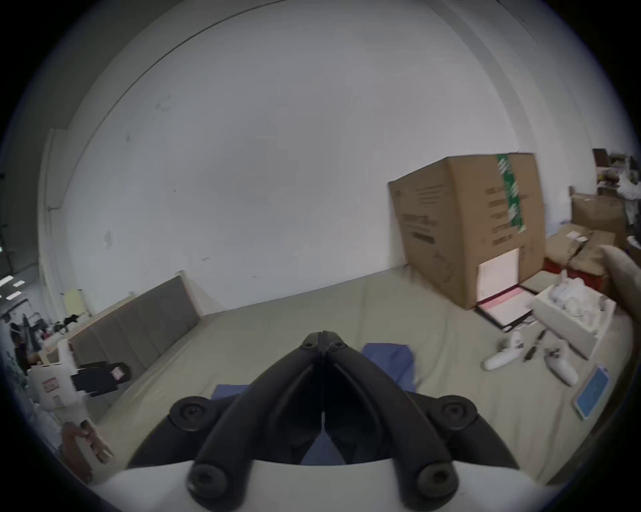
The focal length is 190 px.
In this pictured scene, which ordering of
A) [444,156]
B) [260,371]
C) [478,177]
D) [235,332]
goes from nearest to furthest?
[478,177] → [260,371] → [235,332] → [444,156]

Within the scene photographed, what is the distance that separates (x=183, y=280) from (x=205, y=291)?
0.195m

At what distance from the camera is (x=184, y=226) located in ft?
3.586

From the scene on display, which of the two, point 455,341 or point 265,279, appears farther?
point 265,279

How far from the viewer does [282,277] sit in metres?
1.142

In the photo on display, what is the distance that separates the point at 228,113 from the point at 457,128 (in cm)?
153.0

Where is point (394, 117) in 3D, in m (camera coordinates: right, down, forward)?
(0.448, -0.839, 0.891)

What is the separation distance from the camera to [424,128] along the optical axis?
35.04 inches

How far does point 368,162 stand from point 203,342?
1.337 metres

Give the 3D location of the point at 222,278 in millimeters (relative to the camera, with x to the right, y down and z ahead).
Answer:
(-663, 153, 1165)

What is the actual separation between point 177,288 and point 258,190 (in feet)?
2.887

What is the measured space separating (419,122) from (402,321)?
1149 mm

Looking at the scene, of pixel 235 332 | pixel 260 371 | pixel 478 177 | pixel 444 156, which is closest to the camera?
pixel 478 177

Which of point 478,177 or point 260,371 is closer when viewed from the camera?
point 478,177

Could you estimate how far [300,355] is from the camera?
0.082 meters

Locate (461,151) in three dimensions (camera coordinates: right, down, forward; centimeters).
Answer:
(93.1, -69.0, 89.6)

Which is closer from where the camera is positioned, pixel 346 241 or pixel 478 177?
pixel 478 177

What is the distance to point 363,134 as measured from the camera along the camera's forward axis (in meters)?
0.934

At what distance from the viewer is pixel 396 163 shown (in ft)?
3.157

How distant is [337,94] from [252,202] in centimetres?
85.5

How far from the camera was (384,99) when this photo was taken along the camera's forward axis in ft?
2.831

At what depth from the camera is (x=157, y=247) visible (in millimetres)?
1138

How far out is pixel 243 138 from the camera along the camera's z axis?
957 mm
